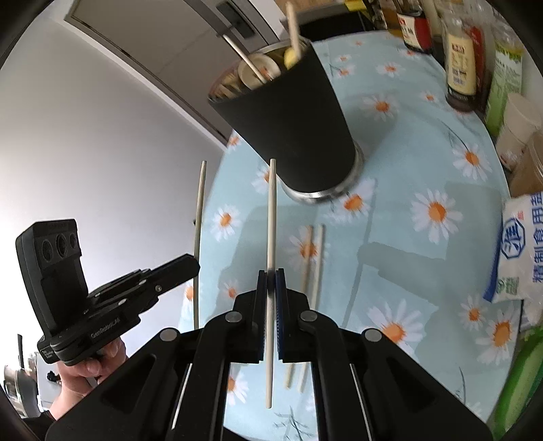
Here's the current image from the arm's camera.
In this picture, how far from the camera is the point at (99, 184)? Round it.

94 centimeters

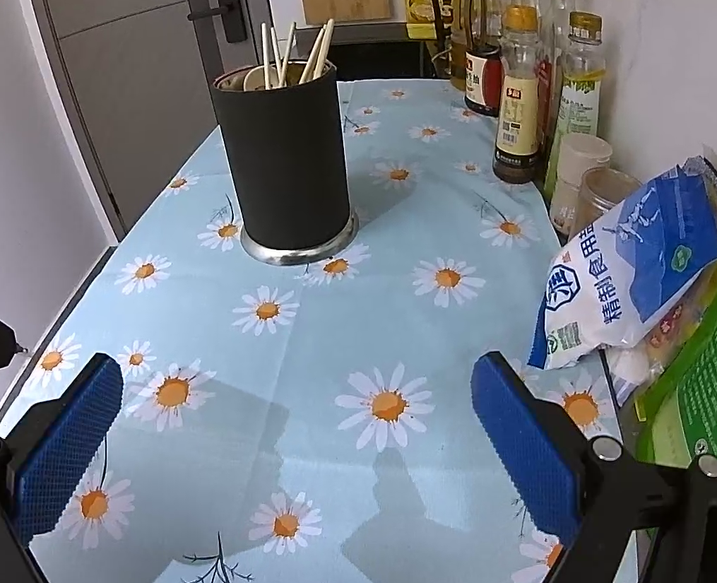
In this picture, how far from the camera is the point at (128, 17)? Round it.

111 centimeters

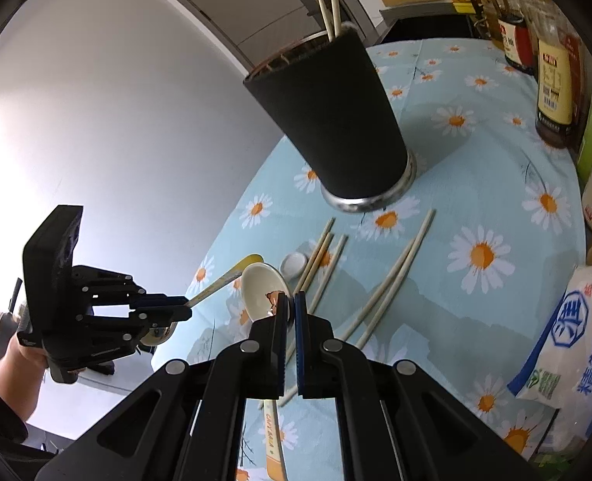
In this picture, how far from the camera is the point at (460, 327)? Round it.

14 centimeters

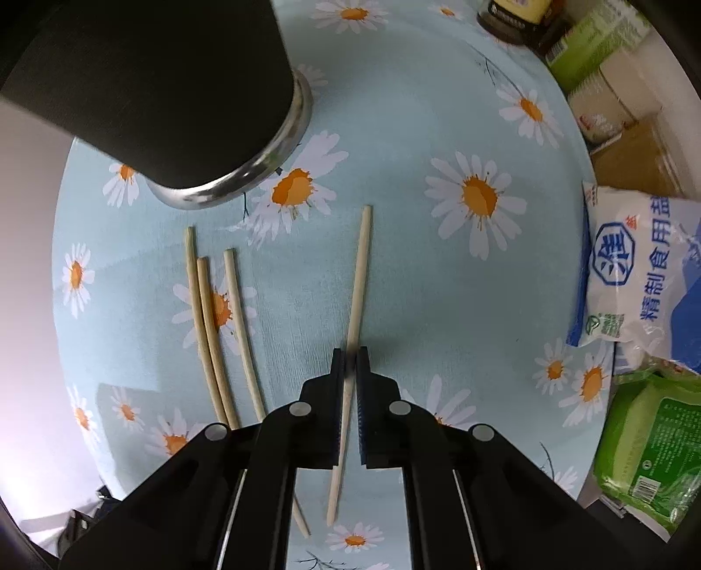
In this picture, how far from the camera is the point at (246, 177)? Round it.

13 centimeters

